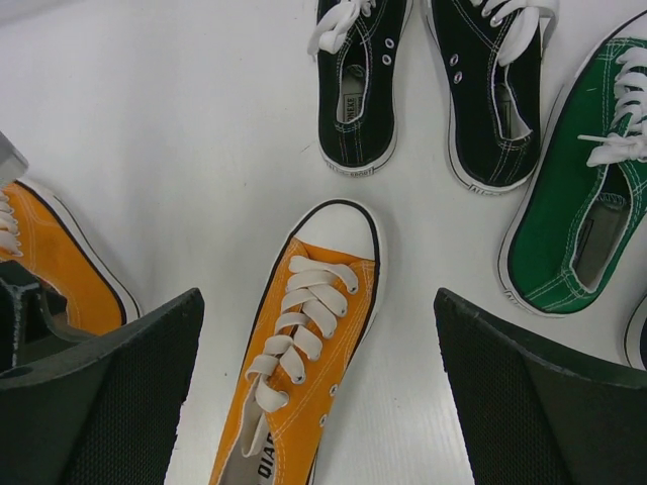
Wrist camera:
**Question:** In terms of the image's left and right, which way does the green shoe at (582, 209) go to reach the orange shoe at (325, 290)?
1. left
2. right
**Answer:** 1

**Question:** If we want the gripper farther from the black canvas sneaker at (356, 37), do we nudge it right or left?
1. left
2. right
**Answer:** 1

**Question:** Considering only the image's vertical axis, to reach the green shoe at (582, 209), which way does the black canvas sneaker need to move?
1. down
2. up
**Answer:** 1

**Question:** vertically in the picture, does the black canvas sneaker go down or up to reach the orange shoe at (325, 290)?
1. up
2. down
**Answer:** 2

